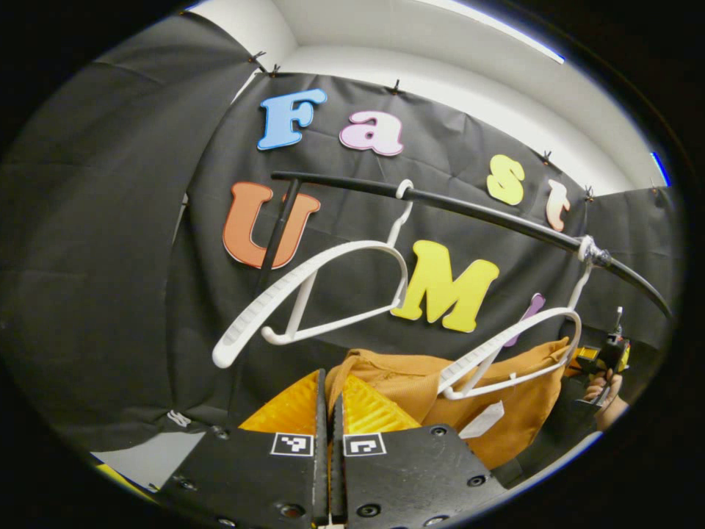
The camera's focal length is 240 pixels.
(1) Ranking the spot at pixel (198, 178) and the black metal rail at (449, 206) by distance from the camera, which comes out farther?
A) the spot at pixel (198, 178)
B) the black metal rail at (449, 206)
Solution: A
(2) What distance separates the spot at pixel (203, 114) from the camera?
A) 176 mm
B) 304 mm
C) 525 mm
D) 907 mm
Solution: C
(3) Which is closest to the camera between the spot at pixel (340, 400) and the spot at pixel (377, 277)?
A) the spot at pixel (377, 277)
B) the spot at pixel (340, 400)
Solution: B
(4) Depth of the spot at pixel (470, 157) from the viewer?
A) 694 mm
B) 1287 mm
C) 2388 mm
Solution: A
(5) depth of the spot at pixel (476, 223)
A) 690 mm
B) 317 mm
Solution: A
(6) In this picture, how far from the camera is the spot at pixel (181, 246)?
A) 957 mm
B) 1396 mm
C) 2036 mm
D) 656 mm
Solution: D
